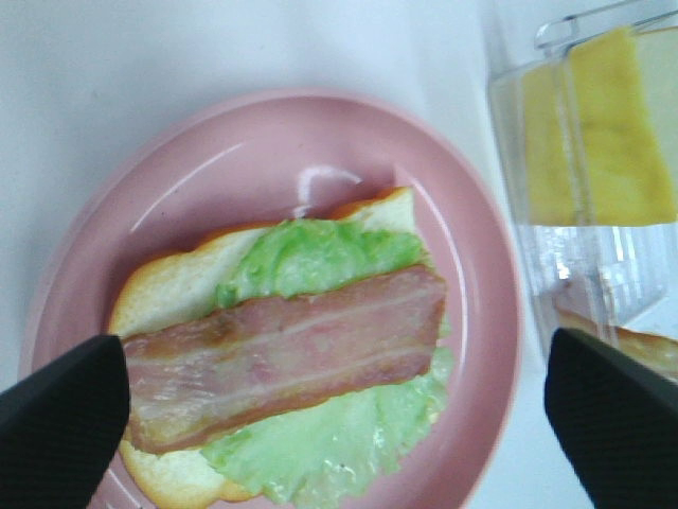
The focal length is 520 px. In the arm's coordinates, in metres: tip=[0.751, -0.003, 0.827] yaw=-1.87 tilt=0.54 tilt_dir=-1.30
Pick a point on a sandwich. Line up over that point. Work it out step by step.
Sandwich: pixel (290, 366)
Going straight down, the gripper lands at: (237, 303)
Error right in the image ≈ 0.021 m
Error up in the image ≈ -0.026 m
Image right, in the arm's axes = (cos(yaw), sin(yaw)) = (cos(-1.87), sin(-1.87)) = (-0.295, -0.956)
Image up, in the arm's axes = (-sin(yaw), cos(yaw)) = (0.956, -0.295)
Move = error right * image right + error up * image up = 0.021 * (-0.295, -0.956) + (-0.026) * (0.956, -0.295) = (-0.031, -0.012) m
New position = tip + move = (0.751, -0.003) + (-0.031, -0.012) = (0.720, -0.015) m
Length of the move = sqrt((-0.031)^2 + (-0.012)^2) = 0.033 m
Lined up already (within 0.02 m)? 0.033 >= 0.02, so no
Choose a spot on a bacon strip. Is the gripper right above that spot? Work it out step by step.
Bacon strip: pixel (269, 355)
Going straight down, the gripper lands at: (237, 303)
Error right in the image ≈ 0.013 m
Error up in the image ≈ -0.021 m
Image right, in the arm's axes = (cos(yaw), sin(yaw)) = (cos(-1.87), sin(-1.87)) = (-0.295, -0.956)
Image up, in the arm's axes = (-sin(yaw), cos(yaw)) = (0.956, -0.295)
Move = error right * image right + error up * image up = 0.013 * (-0.295, -0.956) + (-0.021) * (0.956, -0.295) = (-0.024, -0.006) m
New position = tip + move = (0.751, -0.003) + (-0.024, -0.006) = (0.727, -0.009) m
Length of the move = sqrt((-0.024)^2 + (-0.006)^2) = 0.025 m
Lined up (within 0.02 m)? 0.025 >= 0.02, so no
